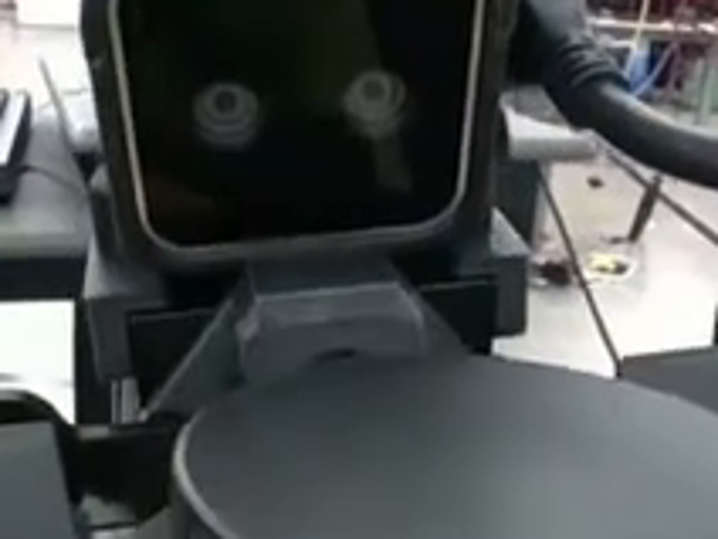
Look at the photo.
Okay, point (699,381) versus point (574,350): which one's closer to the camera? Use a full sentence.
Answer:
Of point (699,381) and point (574,350), nearest the camera position is point (699,381).
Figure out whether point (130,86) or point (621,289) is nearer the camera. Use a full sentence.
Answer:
In the comparison between point (621,289) and point (130,86), the closer to the camera is point (130,86).
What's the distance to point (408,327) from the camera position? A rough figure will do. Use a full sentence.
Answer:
The distance from the camera to point (408,327) is 5 inches.
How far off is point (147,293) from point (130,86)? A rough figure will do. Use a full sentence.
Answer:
The real-world distance between point (130,86) and point (147,293) is approximately 1 inch.
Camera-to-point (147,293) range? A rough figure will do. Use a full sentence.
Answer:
Point (147,293) lies at roughly 6 inches from the camera.
